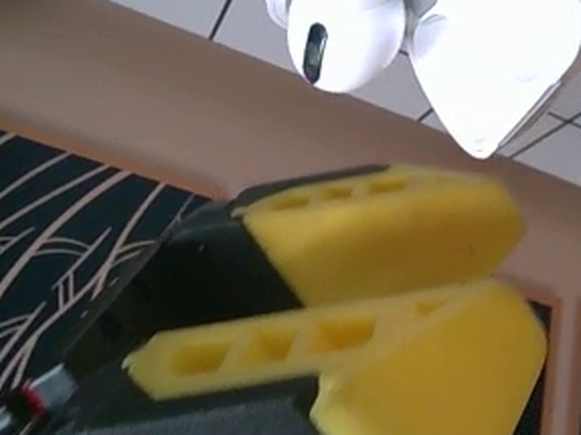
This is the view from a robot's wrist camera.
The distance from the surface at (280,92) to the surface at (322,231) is 58.9 cm.
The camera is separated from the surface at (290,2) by 9.2 cm.
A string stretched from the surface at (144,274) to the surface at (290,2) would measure 10.8 cm.
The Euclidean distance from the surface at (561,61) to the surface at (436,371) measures 6.3 cm.
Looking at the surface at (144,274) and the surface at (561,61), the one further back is the surface at (144,274).
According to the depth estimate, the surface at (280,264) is 19.2 cm from the camera.
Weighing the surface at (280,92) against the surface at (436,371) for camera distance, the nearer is the surface at (436,371).
